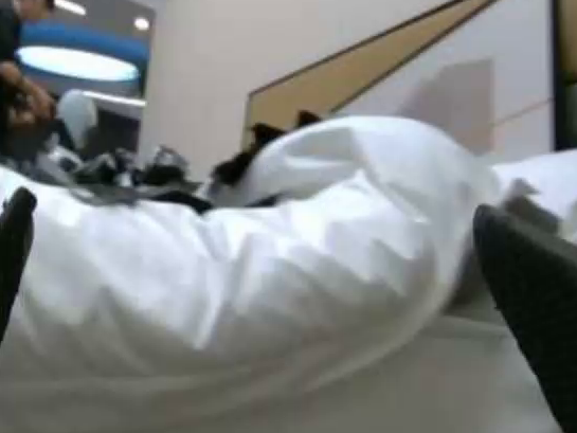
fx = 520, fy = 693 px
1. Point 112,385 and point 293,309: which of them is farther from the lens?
Point 293,309
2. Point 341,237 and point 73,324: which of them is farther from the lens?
Point 341,237
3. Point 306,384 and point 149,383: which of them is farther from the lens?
Point 306,384
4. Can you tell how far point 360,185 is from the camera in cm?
63.6cm
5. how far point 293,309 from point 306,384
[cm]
6.1cm
